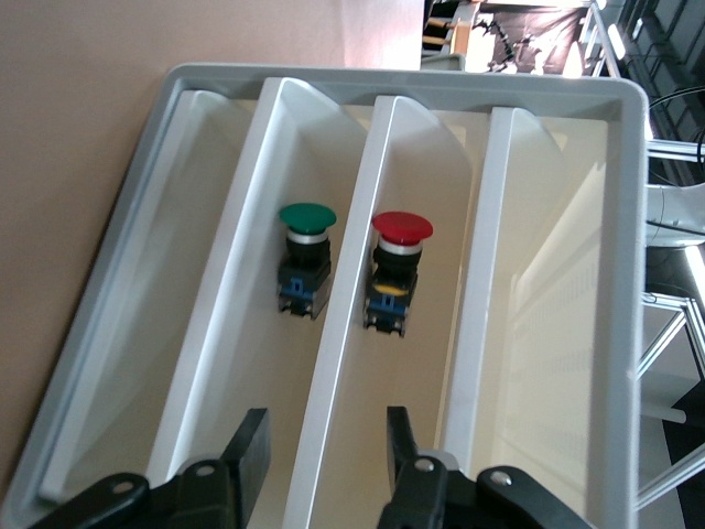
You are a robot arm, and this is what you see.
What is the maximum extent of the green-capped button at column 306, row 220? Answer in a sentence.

It comes to about 3.6cm.

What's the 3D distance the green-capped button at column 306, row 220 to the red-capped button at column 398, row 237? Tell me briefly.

Around 6.4cm.

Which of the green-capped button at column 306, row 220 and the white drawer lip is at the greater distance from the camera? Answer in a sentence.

The green-capped button is farther.

